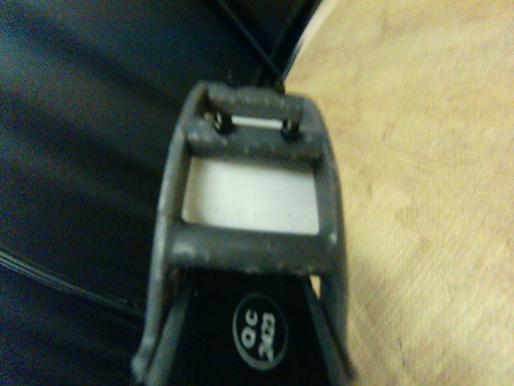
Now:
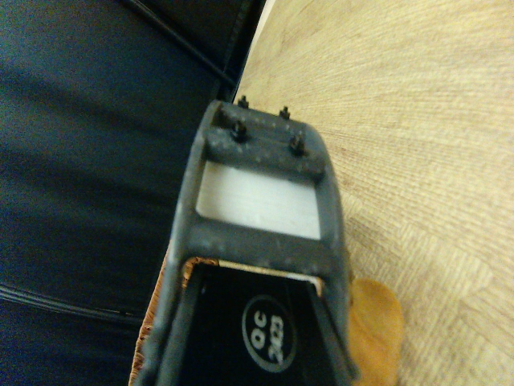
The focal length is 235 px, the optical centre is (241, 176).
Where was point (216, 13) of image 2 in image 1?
out of view
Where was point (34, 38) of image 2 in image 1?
out of view
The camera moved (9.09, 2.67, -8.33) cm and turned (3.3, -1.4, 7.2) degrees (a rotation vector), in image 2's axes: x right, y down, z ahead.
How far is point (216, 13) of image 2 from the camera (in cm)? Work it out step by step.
Same point in image 1: out of view, so can't triangulate
Estimated depth ≈ 54.0 cm
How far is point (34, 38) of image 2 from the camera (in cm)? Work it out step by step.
Same point in image 1: out of view, so can't triangulate
Estimated depth ≈ 47.1 cm
